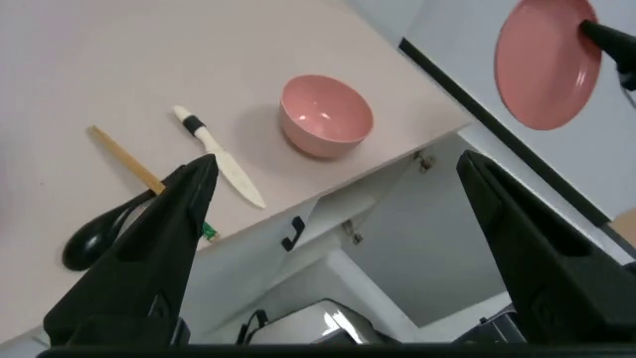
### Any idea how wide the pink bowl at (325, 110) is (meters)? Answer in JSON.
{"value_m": 0.140}

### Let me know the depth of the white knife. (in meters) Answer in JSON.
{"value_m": 0.443}

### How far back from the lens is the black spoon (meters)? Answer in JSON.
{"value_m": 0.323}

